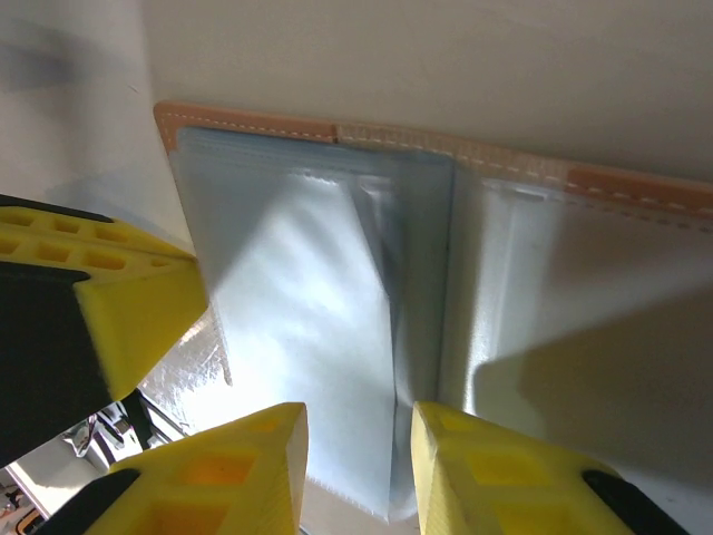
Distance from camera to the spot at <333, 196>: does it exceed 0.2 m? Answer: no
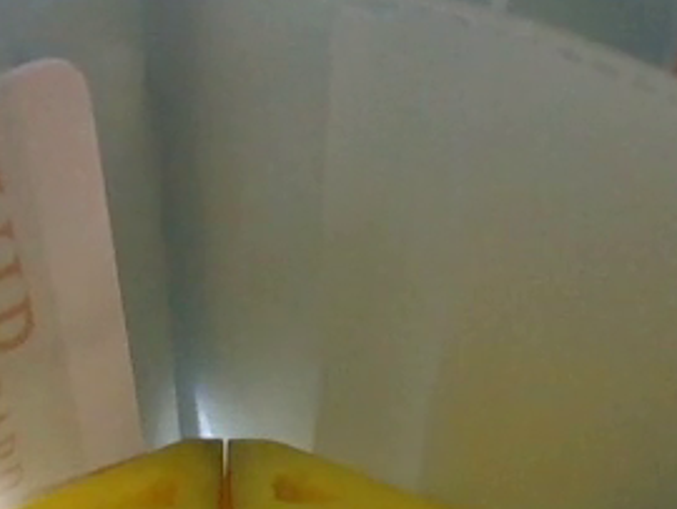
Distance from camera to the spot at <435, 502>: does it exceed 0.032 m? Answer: yes
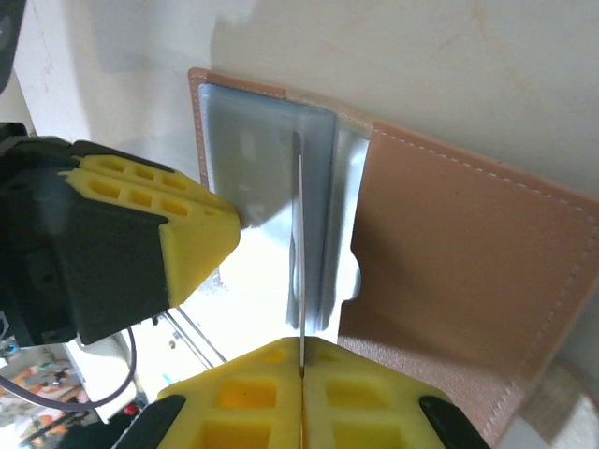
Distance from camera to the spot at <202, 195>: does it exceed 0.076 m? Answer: yes
